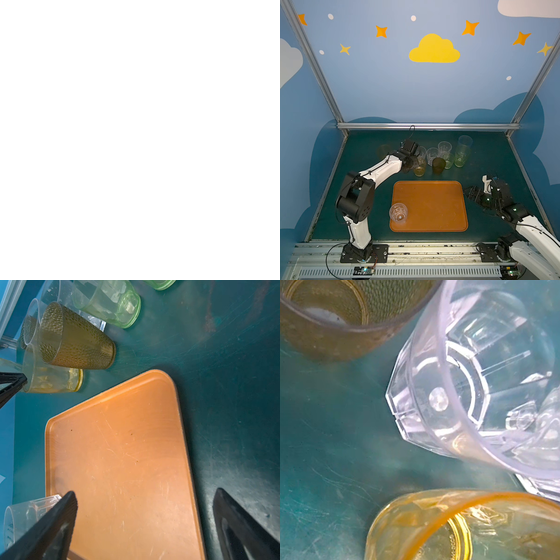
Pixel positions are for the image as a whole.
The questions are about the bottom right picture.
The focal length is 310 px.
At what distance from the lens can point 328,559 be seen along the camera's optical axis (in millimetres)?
162

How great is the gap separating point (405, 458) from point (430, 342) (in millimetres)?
92

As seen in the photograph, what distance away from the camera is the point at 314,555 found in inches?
6.30

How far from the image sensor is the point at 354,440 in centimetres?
17.4

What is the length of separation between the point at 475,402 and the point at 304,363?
4.06 inches

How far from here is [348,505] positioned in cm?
17.0

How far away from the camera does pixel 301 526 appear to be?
6.26 inches

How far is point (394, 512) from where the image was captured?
16.6cm

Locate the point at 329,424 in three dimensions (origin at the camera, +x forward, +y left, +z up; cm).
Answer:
(17.0, 5.1, -0.3)

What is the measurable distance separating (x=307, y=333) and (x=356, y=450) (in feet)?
0.259

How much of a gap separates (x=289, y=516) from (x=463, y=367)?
129 millimetres

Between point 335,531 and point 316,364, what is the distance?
8.7cm

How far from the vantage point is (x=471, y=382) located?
0.654ft

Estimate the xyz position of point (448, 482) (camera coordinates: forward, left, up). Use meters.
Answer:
(0.194, -0.016, -0.037)

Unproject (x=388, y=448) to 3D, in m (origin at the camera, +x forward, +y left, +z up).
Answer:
(0.181, 0.020, -0.016)

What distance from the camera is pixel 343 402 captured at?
174 millimetres

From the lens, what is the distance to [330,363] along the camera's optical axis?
0.173 m
